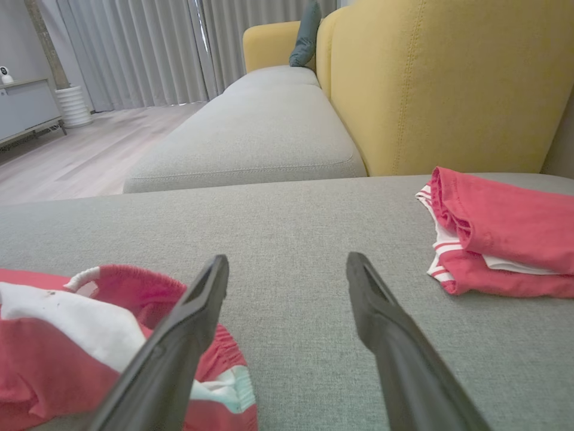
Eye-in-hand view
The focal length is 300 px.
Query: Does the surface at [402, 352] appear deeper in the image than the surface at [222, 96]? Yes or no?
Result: No
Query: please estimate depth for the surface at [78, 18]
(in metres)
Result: 3.35 meters
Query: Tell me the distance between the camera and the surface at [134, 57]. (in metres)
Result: 3.52 meters
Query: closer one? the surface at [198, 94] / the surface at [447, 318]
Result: The surface at [447, 318]
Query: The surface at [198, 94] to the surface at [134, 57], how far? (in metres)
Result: 0.81 meters
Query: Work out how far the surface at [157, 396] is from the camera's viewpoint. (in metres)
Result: 0.06 meters
